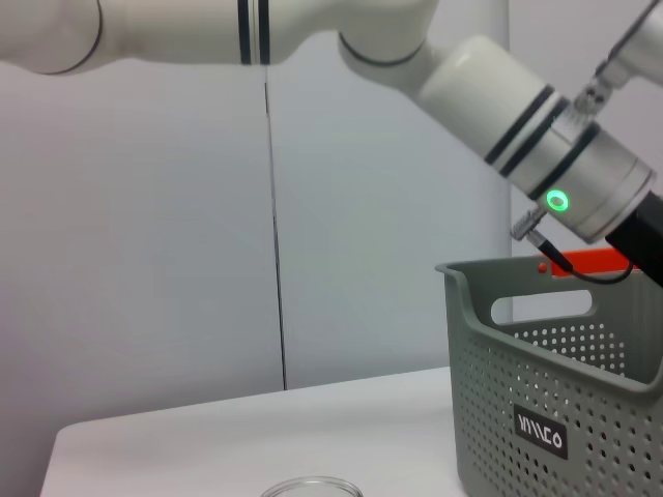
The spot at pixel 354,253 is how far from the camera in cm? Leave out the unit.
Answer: 91.6
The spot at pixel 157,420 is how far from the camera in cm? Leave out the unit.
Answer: 76.4
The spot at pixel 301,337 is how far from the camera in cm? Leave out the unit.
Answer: 91.7
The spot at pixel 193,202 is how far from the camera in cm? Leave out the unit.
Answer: 85.1
